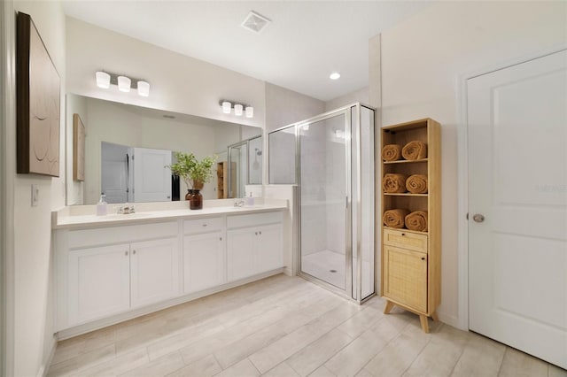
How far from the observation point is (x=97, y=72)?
227 cm

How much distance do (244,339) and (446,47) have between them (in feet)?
9.76

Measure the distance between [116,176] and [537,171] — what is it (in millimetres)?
3556

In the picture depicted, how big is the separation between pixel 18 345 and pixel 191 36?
2756mm

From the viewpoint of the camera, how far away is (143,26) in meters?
2.29

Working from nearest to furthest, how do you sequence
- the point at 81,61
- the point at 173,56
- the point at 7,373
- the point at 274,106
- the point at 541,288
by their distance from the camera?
the point at 7,373
the point at 541,288
the point at 81,61
the point at 173,56
the point at 274,106

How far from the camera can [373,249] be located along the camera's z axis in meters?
2.50

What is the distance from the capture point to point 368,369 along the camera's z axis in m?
1.50

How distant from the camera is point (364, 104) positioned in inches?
94.5

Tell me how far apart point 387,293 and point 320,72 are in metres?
2.86

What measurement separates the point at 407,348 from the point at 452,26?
2.63 m

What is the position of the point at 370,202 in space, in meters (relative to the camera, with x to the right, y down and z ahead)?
(0.95, 0.15, 2.49)

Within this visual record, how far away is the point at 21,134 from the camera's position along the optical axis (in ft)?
3.44

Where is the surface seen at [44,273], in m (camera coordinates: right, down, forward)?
(-1.55, 0.55, 1.49)

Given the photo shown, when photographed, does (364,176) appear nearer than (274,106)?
Yes

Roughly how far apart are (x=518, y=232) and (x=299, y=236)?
2.12m

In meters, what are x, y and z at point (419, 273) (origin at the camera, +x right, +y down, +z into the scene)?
(1.12, 0.70, 1.89)

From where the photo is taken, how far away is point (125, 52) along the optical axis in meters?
2.44

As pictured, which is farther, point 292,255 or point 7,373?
point 292,255

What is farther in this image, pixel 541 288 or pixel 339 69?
pixel 339 69

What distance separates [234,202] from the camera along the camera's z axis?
318cm

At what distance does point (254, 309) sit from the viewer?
2.24 meters

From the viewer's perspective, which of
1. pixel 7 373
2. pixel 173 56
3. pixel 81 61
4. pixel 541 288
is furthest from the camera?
pixel 173 56
